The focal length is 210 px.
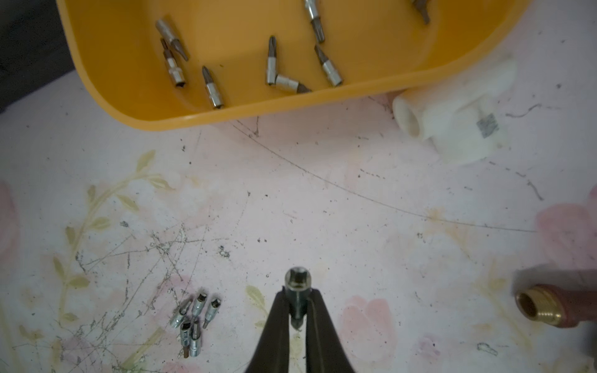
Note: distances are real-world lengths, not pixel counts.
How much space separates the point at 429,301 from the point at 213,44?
277 millimetres

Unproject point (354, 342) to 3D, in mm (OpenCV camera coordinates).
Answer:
(57, 144, 201)

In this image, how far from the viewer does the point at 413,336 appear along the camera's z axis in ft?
0.628

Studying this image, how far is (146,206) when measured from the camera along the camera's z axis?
210 mm

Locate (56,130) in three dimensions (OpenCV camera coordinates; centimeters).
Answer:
(-24.1, -4.9, 21.0)

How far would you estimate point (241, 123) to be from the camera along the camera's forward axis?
183 millimetres

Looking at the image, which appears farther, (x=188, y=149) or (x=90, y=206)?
(x=90, y=206)

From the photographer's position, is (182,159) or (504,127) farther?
(182,159)

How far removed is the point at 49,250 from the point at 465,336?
43.6 cm

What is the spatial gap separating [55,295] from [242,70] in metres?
0.326

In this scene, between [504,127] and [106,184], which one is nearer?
[504,127]

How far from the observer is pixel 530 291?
0.159 meters

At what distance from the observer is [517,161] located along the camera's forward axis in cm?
15.8

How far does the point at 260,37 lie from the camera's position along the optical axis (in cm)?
16.6

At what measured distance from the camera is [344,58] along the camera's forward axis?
0.160 metres

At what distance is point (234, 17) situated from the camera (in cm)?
16.6

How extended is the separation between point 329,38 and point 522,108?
5.88 inches

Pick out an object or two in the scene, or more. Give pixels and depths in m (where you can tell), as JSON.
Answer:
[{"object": "white fitting", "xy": [453, 109], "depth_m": 0.126}, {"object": "brass-ended tap", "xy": [546, 308]}]
